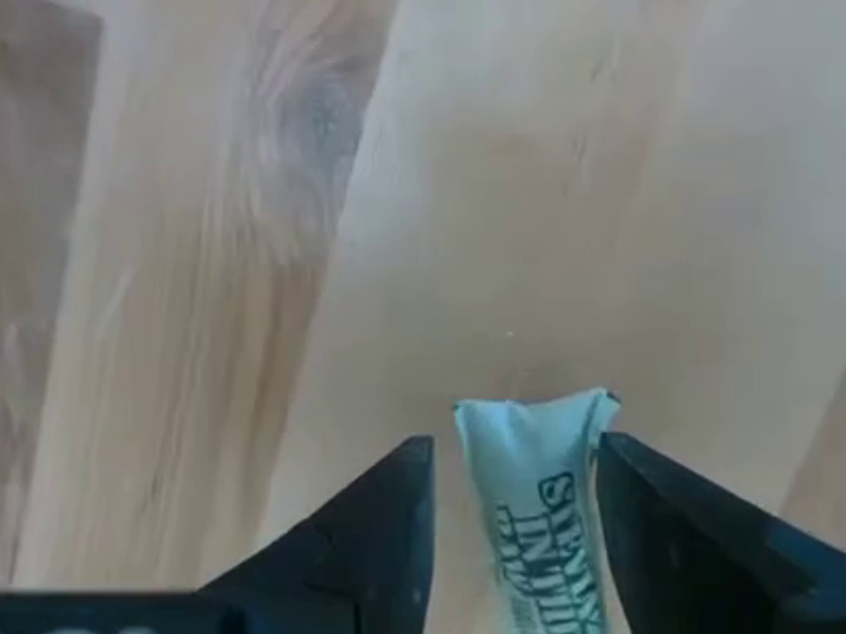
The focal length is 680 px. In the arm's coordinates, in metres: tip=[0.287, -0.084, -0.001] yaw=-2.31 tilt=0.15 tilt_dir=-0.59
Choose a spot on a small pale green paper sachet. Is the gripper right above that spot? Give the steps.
Small pale green paper sachet: pixel (527, 441)
Going straight down, the gripper lands at: (522, 462)
Gap right in the picture: about 0.001 m
Gap up in the picture: about 0.003 m
Picture right, in the arm's axes = (cos(yaw), sin(yaw)) = (cos(-2.31), sin(-2.31)) = (-0.674, -0.739)
Picture up, in the arm's axes = (-sin(yaw), cos(yaw)) = (0.739, -0.674)
Move = gap right * picture right + gap up * picture up = 0.001 * (-0.674, -0.739) + 0.003 * (0.739, -0.674) = (0.002, -0.003) m
Target = tip + move = (0.287, -0.084) + (0.002, -0.003) = (0.289, -0.087) m
Length of the move = sqrt(0.002^2 + (-0.003)^2) = 0.004 m
Lined up (within 0.02 m)? 0.004 < 0.02, so yes
